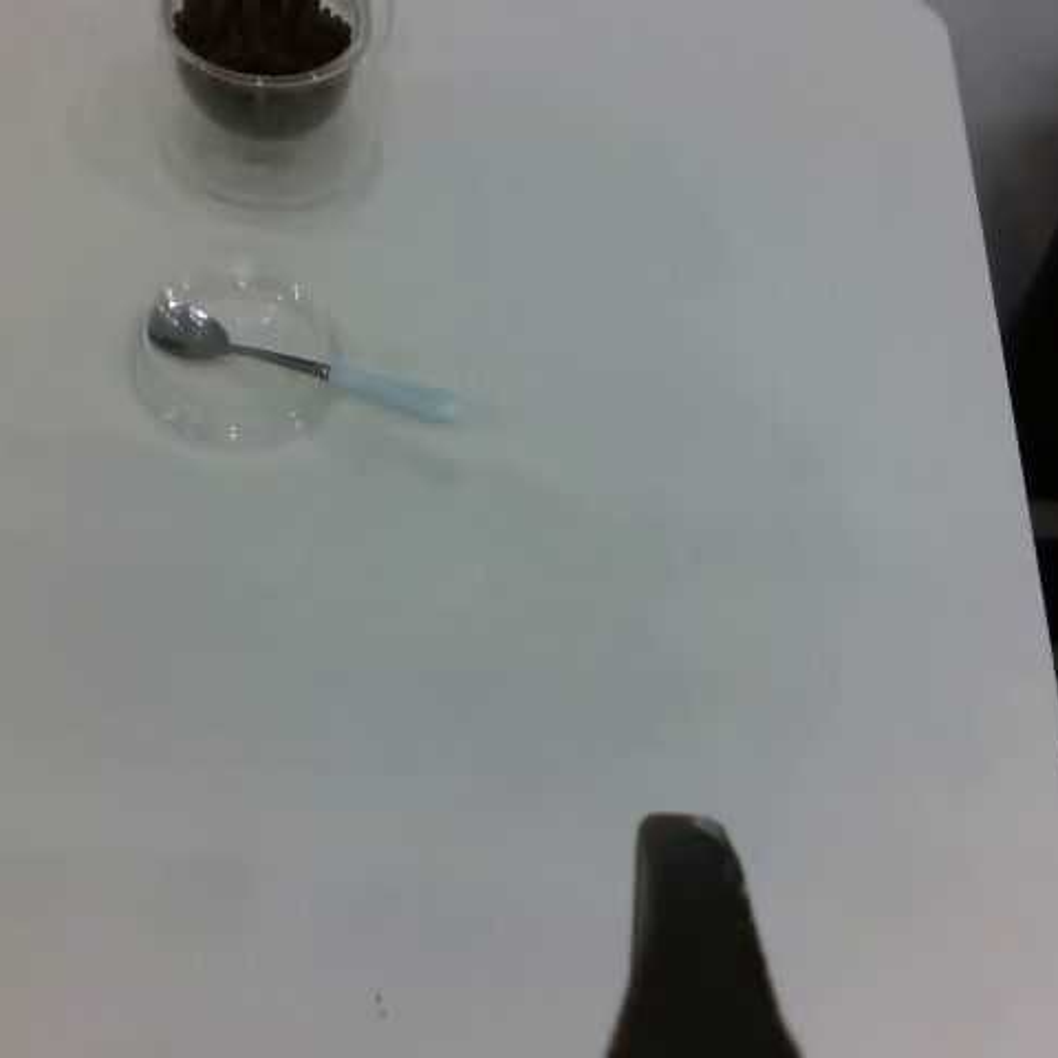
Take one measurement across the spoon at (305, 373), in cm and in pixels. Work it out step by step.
Real size: about 13.2 cm
Endpoints: (147, 319), (449, 423)
Size in the image = sqrt((449 - 147)^2 + (423 - 319)^2) = 319 px
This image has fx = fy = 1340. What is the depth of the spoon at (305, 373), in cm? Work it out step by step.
Depth = focal length * real size / size in the image = 1340 * 13.2 / 319 = 55.4 cm
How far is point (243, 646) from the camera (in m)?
0.494
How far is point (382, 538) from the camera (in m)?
0.522
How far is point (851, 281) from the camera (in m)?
0.616
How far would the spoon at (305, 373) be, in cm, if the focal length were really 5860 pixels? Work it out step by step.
Depth = focal length * real size / size in the image = 5860 * 13.2 / 319 = 242.5 cm
